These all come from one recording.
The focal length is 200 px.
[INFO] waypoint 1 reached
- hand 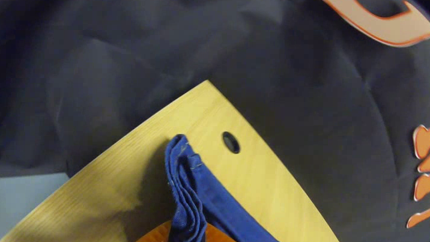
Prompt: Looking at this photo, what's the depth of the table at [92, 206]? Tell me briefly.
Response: About 15.0 centimetres.

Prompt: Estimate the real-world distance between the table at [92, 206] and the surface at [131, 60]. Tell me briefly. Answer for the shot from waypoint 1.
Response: About 42.3 centimetres.

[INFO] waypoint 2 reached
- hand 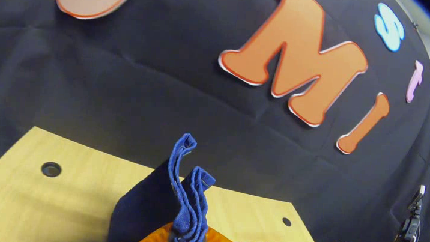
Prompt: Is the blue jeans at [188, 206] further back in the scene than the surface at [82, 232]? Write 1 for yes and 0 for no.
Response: 0

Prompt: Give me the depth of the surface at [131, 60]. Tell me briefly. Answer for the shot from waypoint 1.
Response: Close to 44.9 centimetres.

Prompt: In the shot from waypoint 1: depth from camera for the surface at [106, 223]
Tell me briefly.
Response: Approximately 14.7 centimetres.

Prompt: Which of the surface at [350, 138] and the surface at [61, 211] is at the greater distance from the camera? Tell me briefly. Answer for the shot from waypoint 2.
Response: the surface at [350, 138]

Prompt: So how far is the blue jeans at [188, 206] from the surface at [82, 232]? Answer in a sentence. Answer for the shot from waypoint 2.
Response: They're about 36.8 centimetres apart.

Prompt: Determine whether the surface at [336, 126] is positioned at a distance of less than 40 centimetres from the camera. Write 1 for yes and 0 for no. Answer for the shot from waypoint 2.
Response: 0

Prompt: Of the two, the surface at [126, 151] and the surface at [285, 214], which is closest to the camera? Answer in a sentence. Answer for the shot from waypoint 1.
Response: It's the surface at [126, 151].

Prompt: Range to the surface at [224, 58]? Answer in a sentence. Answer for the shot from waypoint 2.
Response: It's roughly 38.7 centimetres from the lens.

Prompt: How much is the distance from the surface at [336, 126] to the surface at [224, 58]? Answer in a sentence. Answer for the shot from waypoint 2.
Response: I'd say 44.5 centimetres.

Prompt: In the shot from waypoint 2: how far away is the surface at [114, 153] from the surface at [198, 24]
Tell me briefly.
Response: approx 44.6 centimetres

